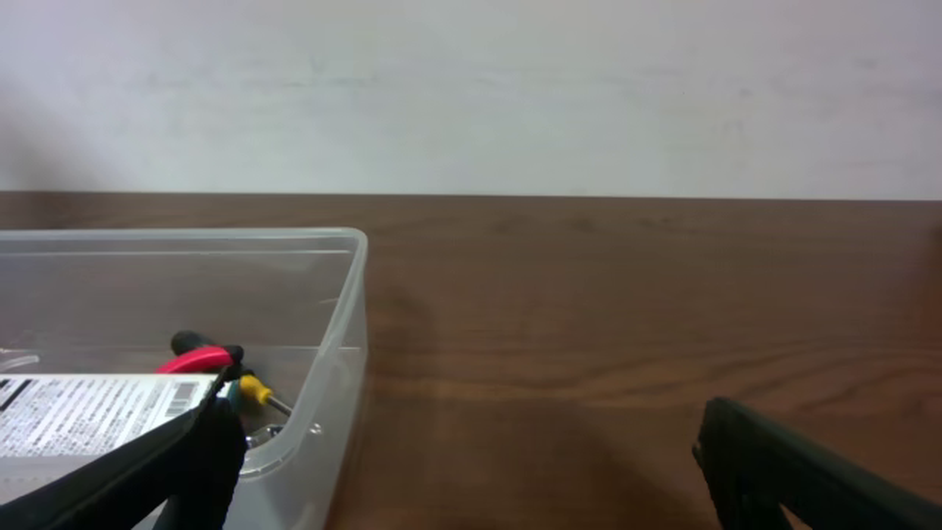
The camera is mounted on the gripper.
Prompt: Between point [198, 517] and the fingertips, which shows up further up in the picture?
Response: the fingertips

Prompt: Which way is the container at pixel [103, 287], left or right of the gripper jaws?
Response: left

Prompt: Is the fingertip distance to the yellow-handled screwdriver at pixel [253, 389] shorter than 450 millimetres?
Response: yes

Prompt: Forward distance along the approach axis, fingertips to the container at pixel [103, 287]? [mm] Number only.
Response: 239

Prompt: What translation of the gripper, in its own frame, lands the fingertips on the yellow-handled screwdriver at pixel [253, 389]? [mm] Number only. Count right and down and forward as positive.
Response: -143, 136, 180

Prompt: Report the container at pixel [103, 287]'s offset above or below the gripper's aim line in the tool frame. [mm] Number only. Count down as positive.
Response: 92

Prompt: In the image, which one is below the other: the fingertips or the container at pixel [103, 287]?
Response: the fingertips

